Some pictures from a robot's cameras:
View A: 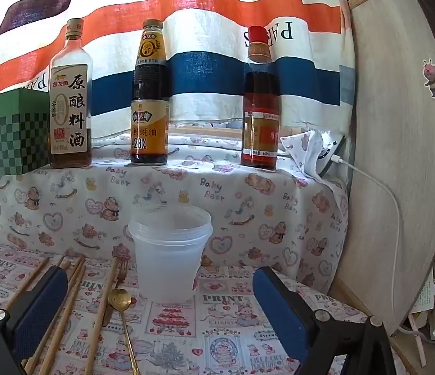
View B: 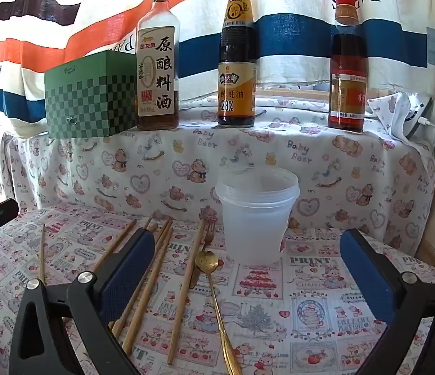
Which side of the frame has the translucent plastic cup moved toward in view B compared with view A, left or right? right
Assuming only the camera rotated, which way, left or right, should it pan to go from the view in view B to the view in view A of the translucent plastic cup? right
